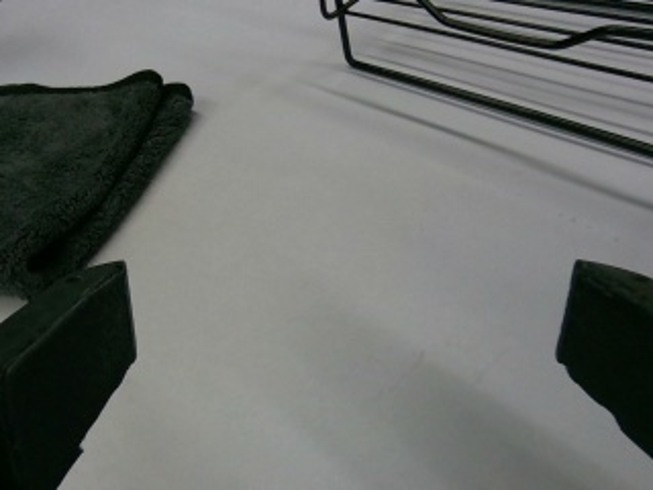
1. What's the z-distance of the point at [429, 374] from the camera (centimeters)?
~14.7cm
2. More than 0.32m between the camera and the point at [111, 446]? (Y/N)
N
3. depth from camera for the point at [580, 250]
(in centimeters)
~16.7cm
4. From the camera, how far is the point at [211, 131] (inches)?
~9.9in
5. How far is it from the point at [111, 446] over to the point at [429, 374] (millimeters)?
~111mm
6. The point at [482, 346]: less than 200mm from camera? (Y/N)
Y
